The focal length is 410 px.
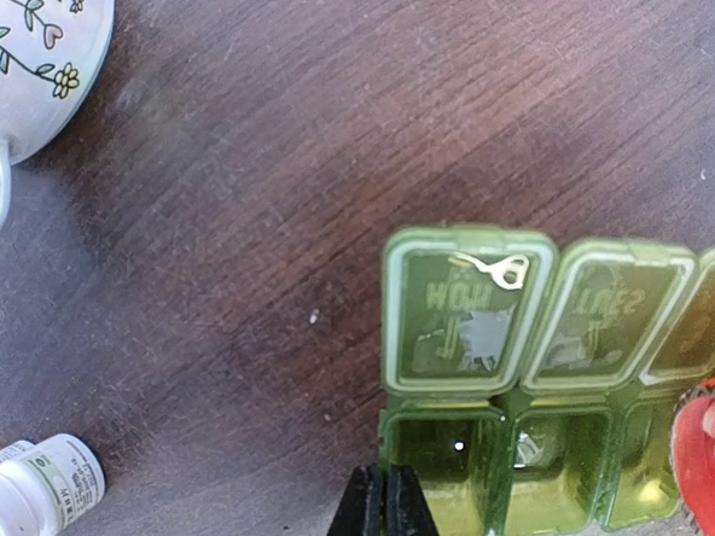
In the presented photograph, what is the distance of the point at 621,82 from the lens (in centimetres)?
9.8

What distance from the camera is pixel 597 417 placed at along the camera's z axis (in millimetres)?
82

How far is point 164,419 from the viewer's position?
0.114m

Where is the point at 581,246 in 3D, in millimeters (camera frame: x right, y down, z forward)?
(36, -4, 59)

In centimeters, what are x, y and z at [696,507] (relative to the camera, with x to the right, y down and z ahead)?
(8.0, 5.7, 6.1)

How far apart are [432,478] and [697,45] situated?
0.167 metres

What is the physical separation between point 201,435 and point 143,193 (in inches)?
3.01

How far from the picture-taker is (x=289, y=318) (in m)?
0.109

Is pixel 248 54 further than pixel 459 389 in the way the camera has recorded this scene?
Yes

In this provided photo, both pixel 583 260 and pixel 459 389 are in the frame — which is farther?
pixel 459 389

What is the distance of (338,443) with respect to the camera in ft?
0.355

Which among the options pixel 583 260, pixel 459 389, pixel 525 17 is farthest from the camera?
pixel 525 17

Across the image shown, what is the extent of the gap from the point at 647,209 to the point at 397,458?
3.92 inches

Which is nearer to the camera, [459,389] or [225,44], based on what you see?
[459,389]

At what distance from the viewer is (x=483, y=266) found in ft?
0.204

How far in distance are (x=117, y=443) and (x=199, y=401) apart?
42 millimetres

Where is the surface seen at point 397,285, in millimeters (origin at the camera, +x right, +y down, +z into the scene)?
(7, 3, 65)

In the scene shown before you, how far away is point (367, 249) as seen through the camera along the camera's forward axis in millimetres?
107

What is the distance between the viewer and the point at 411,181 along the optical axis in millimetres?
105

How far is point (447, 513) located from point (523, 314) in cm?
5.7

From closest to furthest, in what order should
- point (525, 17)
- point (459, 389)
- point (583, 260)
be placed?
point (583, 260) → point (459, 389) → point (525, 17)

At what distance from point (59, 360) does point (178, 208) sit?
0.246 feet

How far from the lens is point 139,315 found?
11.4 cm
